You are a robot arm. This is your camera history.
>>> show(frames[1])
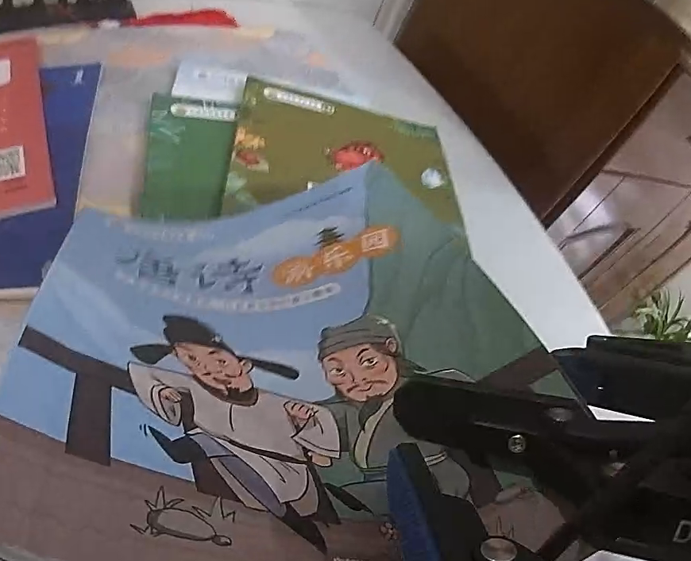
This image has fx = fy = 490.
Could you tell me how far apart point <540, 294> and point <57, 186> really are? 354 millimeters
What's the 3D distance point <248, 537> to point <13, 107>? 327 millimeters
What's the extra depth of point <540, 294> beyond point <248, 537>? 294 millimeters
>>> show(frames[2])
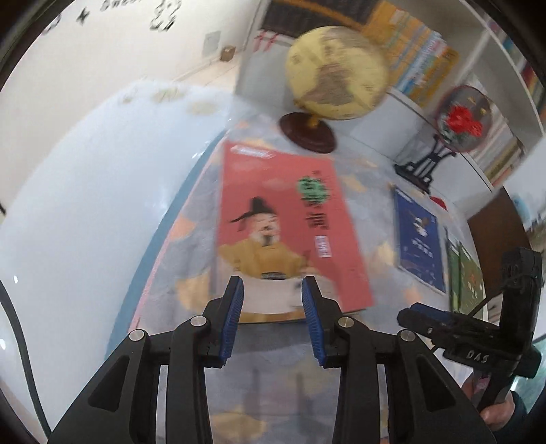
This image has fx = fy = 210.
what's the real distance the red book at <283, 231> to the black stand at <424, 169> 526 millimeters
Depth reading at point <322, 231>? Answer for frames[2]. 235 millimeters
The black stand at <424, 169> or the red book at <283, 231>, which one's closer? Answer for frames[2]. The red book
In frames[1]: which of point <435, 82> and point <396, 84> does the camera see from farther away Point <435, 82>
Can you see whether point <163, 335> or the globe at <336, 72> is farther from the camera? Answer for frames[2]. The globe at <336, 72>
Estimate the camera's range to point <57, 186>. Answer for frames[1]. 245 millimeters
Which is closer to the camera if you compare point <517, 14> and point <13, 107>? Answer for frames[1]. Point <13, 107>
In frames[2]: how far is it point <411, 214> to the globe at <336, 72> 331 millimeters
